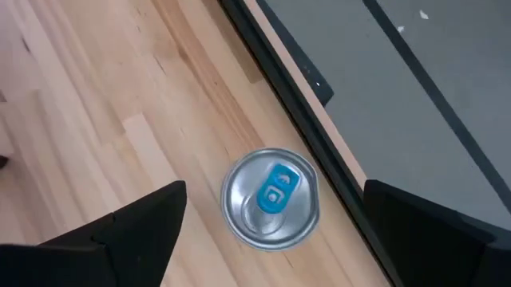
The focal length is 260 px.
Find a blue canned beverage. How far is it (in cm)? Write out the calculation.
Pixel: (270, 202)
Endpoints: (270, 148), (270, 250)
Apparent span = 250 - 148 = 102 px
True span: about 5.1 cm
Depth = focal length * true span / apparent span = 260 * 5.1 / 102 = 13.0 cm
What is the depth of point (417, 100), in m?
1.175
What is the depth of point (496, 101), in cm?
125.8
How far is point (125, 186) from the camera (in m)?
0.251
